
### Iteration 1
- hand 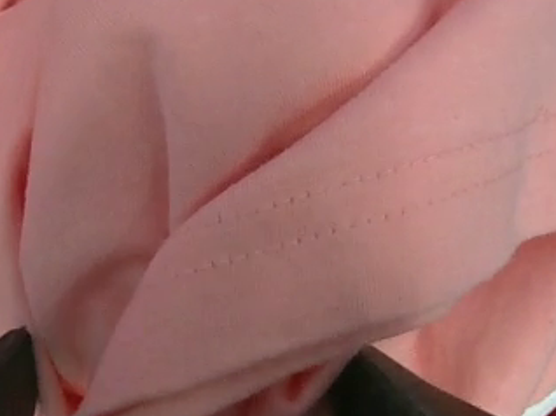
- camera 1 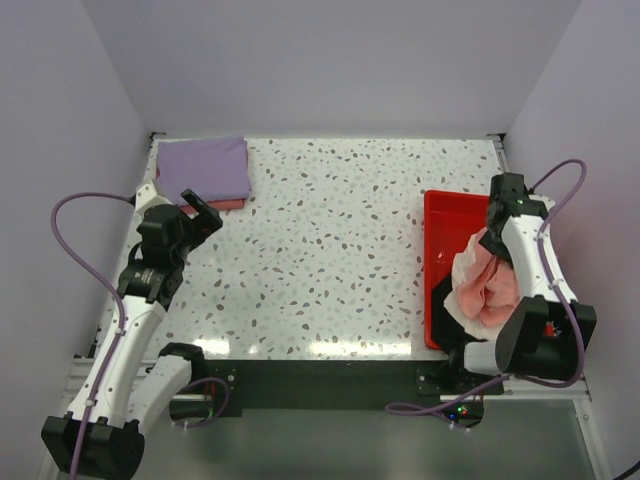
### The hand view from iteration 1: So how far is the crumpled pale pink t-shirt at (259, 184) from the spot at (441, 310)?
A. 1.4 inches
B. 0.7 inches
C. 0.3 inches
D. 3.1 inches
A

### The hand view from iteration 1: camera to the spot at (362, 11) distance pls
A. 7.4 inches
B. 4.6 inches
B


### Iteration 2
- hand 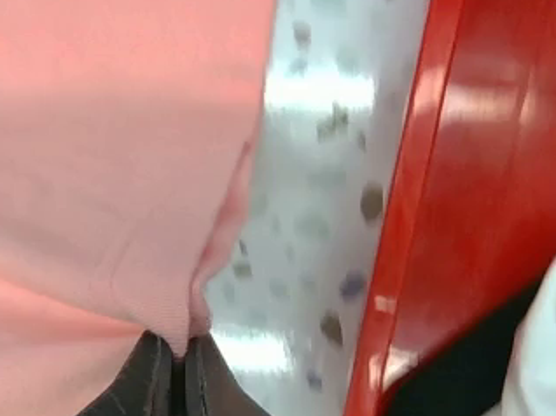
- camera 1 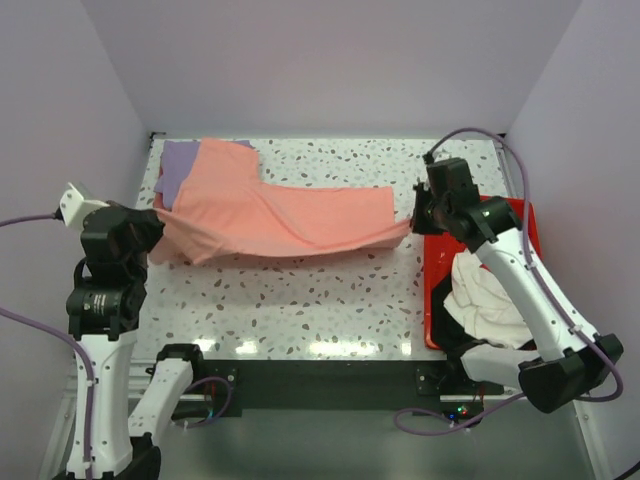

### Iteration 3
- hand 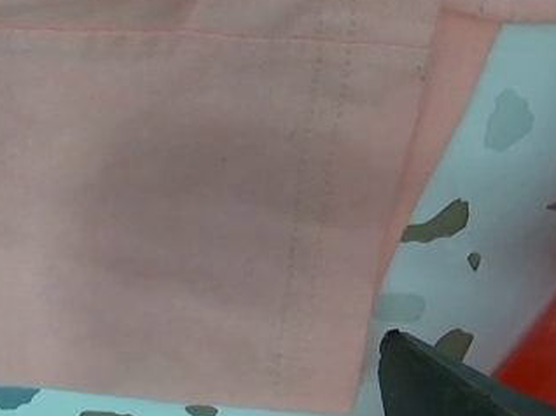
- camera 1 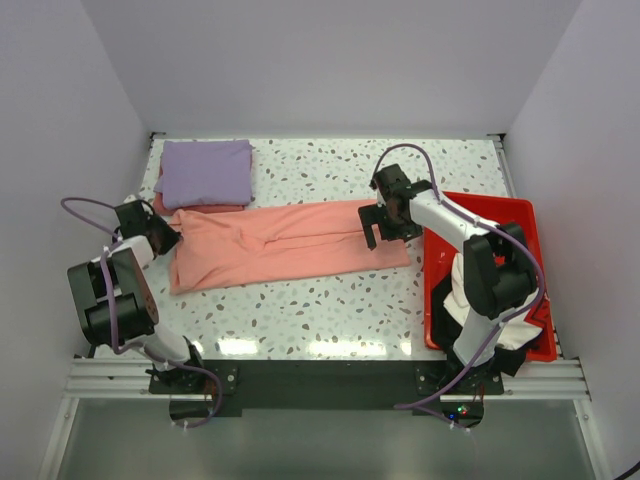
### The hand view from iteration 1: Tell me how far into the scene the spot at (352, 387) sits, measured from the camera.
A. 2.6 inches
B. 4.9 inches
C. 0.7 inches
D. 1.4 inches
B

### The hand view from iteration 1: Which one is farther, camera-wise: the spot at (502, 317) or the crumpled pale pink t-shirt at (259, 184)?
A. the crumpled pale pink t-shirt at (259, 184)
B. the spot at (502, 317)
B

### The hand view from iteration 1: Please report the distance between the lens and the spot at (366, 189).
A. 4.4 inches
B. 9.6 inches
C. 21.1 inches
A

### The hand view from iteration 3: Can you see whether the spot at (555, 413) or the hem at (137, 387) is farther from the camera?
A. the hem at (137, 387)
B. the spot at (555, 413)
A

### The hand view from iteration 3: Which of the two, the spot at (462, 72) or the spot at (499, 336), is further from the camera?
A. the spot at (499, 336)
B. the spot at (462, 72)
A

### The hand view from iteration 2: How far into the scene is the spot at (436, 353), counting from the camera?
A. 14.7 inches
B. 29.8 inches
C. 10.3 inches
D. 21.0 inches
A

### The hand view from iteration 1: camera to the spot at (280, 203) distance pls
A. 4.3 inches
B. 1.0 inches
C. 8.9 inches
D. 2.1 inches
A

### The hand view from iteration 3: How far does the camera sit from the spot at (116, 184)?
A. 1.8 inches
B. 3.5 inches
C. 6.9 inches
C

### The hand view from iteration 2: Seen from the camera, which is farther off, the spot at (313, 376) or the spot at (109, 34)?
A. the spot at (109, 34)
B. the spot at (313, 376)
B

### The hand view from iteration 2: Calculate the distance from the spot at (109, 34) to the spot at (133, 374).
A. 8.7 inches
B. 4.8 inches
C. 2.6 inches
B

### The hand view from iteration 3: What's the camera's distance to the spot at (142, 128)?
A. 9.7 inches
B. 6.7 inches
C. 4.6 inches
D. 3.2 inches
B

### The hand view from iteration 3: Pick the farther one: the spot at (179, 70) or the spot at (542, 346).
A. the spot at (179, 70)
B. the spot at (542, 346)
B

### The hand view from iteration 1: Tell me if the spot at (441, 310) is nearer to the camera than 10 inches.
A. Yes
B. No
A

